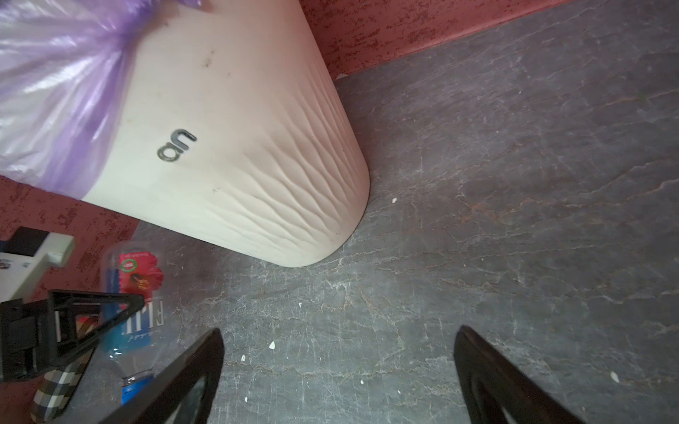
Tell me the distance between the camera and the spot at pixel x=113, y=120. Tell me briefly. 11.5 cm from the camera.
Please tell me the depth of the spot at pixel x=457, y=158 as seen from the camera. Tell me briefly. Roughly 30.8 cm from the viewpoint.
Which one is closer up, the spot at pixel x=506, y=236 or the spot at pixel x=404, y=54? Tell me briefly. The spot at pixel x=506, y=236 is closer.
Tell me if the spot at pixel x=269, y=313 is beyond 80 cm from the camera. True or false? false
